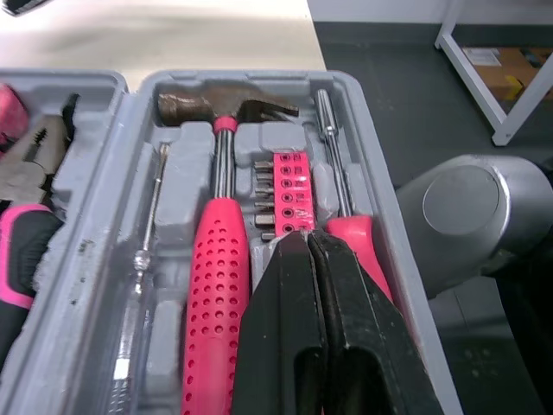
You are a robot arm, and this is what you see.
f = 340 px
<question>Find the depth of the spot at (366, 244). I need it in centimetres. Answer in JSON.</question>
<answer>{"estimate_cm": 13.2}</answer>
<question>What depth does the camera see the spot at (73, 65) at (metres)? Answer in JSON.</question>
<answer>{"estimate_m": 0.222}</answer>
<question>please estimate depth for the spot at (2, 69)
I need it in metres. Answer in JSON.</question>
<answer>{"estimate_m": 0.183}</answer>
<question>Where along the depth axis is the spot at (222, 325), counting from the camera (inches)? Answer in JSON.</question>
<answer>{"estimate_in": 4.4}</answer>
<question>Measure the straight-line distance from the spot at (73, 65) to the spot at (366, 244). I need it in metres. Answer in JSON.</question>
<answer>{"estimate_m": 0.221}</answer>
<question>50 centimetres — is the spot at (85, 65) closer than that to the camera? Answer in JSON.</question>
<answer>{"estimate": true}</answer>
